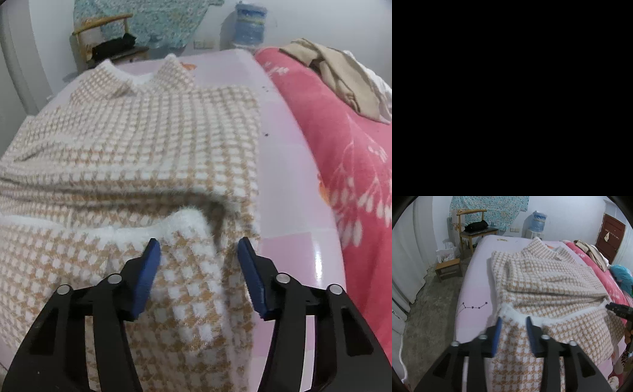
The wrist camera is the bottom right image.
Depth reading at the low stool at pixel (448,263)?
A. 75.5 cm
B. 147.4 cm
A
If I drew a straight line from the wooden chair at pixel (476,230) to the spot at pixel (584,254), how long would it be?
A. 25.1 cm
B. 111.2 cm
C. 52.9 cm
B
If you stretched a string from the spot at pixel (525,368) straight to the low stool at pixel (448,263), how long would it be?
A. 50.2 cm
B. 72.6 cm
C. 105.2 cm
D. 152.3 cm
C
Depth estimate for the spot at pixel (494,311), please.
A. 11.2 cm
B. 27.5 cm
C. 17.6 cm
D. 42.9 cm
C
Am I right that the spot at pixel (584,254) is closer to the camera than the wooden chair at pixel (476,230), or not?
A. No
B. Yes
B
Find the depth of the spot at pixel (567,271).
A. 6.1 cm
B. 3.1 cm
C. 23.8 cm
D. 12.0 cm
C
The spot at pixel (525,368) is how far from the camera?
A. 10.3 cm
B. 5.2 cm
A
Depth comparison between the spot at pixel (515,358) and the spot at pixel (501,266): which is farther?
A. the spot at pixel (501,266)
B. the spot at pixel (515,358)
A
